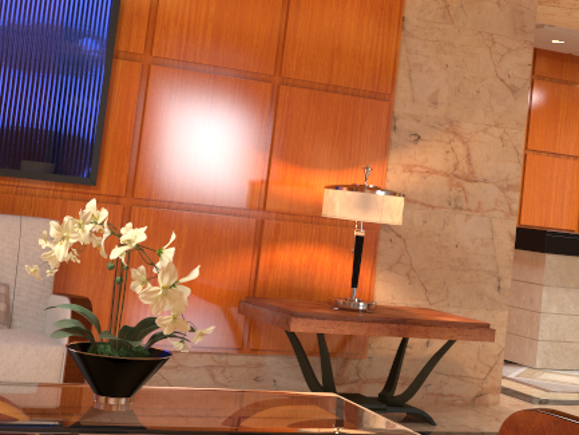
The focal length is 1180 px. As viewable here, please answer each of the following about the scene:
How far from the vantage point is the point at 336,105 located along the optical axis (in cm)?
719

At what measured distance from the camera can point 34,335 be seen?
597cm

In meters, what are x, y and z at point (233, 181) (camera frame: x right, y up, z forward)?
(-0.32, 0.21, 6.95)

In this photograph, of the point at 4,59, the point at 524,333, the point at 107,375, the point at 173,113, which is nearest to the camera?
the point at 107,375

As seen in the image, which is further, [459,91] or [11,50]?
[459,91]

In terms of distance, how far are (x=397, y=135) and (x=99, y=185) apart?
1.92m

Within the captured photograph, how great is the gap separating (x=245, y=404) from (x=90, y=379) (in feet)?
1.75

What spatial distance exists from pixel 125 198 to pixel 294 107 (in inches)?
45.2

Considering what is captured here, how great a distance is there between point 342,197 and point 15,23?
1.98 meters

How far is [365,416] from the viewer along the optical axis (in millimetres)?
4013

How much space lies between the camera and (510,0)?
7720 mm

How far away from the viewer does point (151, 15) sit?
6711 mm

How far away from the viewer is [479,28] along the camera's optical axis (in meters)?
7.63

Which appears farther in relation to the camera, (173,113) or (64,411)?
(173,113)

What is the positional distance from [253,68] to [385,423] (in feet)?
11.3

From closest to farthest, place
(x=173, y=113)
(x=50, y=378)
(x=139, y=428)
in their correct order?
1. (x=139, y=428)
2. (x=50, y=378)
3. (x=173, y=113)

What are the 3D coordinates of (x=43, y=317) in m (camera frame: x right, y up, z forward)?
(-1.24, -0.50, 6.23)

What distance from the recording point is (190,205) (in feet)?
22.6

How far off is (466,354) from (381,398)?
1.05 m

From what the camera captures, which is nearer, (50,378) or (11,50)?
(50,378)

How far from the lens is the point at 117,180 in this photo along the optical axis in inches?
263

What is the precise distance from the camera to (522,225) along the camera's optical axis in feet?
41.1

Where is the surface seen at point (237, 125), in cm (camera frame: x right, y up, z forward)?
(-30, 54, 694)
